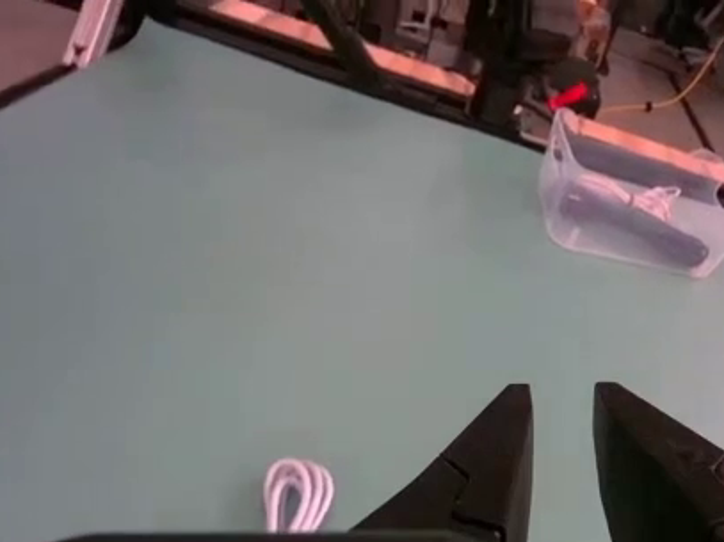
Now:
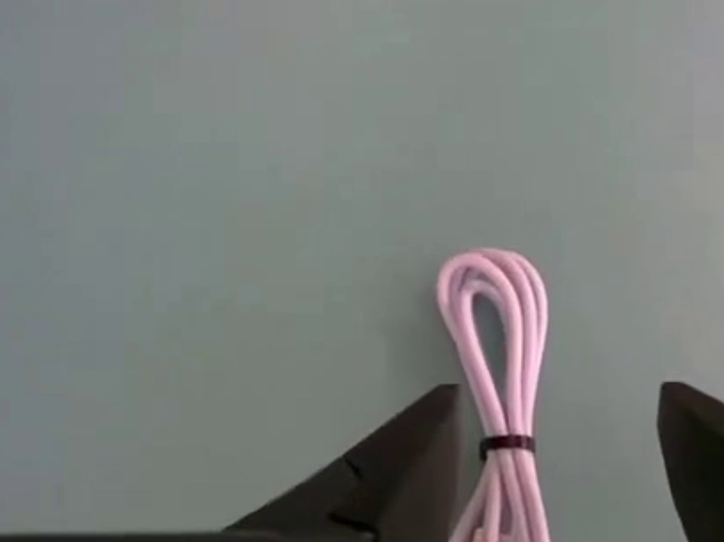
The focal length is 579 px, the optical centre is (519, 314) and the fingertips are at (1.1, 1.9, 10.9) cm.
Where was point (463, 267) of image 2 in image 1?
[282, 466]
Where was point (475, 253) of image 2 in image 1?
[293, 459]
